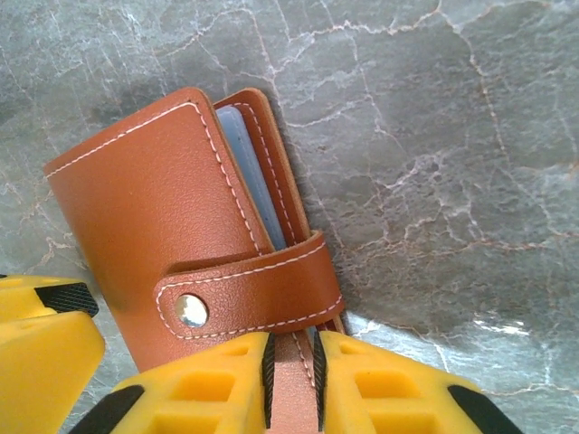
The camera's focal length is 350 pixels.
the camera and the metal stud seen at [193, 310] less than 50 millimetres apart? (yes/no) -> no
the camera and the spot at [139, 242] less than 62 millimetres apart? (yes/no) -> no
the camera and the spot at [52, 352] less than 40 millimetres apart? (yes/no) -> no
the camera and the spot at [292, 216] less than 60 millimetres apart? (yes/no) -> no
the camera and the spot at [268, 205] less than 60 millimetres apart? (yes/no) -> no
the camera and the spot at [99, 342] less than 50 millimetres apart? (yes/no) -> no
